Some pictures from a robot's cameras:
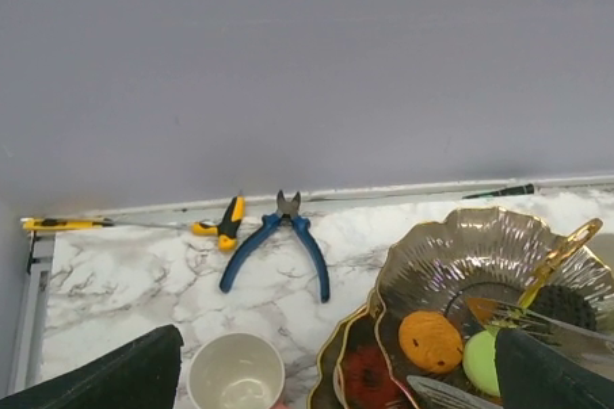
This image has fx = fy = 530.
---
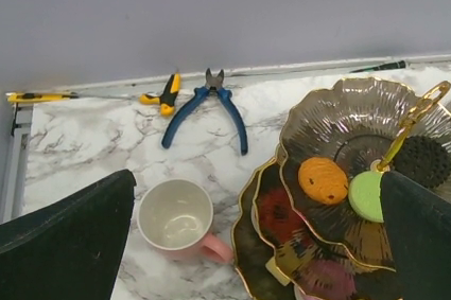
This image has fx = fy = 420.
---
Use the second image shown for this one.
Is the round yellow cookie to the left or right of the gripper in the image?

right

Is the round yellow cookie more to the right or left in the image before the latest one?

right

